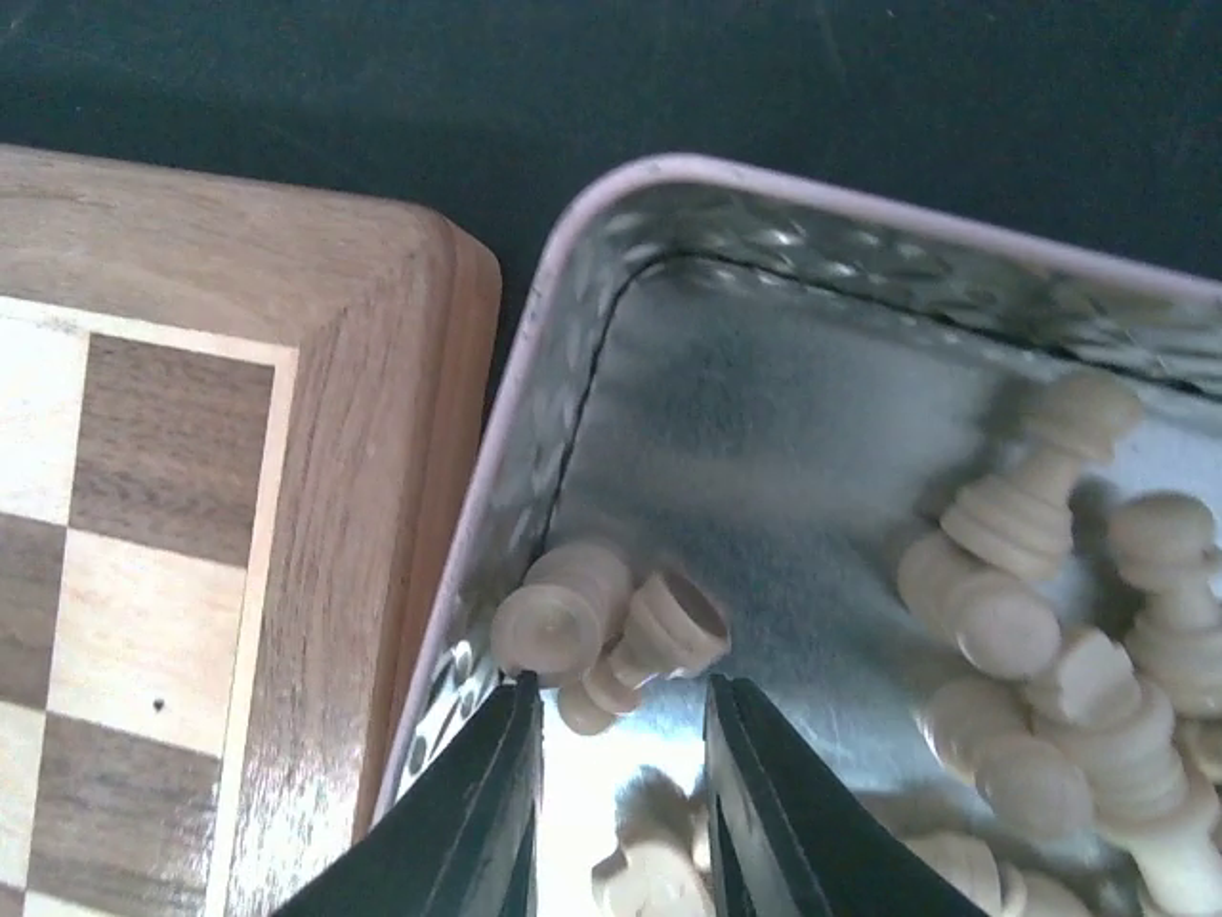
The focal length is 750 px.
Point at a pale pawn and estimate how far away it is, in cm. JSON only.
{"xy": [1012, 520], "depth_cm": 10.1}
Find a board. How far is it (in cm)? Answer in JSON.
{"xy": [243, 363], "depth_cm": 10.7}
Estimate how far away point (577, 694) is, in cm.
11.4
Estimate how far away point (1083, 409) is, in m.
0.103
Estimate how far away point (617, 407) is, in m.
0.119
